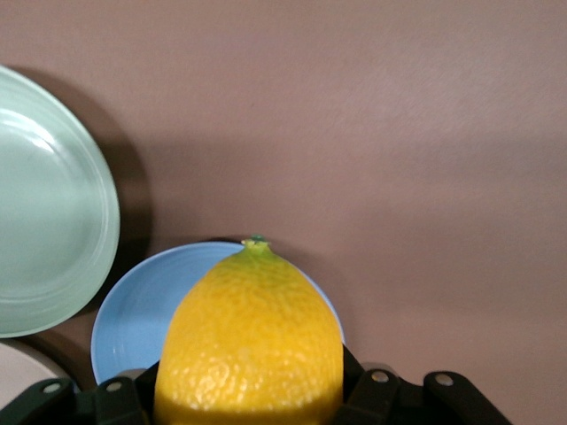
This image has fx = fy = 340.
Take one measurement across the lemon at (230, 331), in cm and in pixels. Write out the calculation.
Real size: about 5.4 cm
Opposite edges: (167, 331), (339, 331)
Size in the image = 339 - 167 = 172 px
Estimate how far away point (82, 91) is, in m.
0.243
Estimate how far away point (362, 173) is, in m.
0.262
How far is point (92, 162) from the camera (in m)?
0.240
